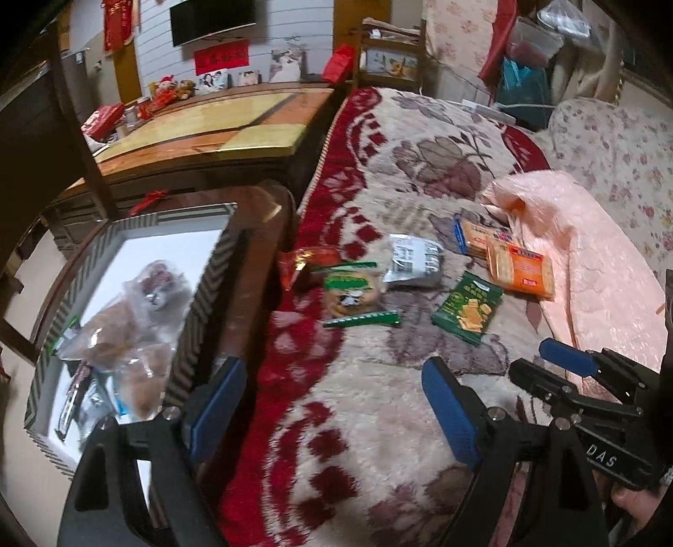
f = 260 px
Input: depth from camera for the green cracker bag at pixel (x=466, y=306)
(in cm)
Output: roughly 22.9cm
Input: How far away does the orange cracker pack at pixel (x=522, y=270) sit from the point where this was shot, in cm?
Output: roughly 25.4cm
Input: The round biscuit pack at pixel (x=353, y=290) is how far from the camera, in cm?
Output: roughly 22.2cm
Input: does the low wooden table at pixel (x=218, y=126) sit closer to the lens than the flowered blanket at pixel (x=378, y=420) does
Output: no
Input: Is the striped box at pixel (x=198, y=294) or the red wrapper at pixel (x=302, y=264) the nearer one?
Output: the striped box
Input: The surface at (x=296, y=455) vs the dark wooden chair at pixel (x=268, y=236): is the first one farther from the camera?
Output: no
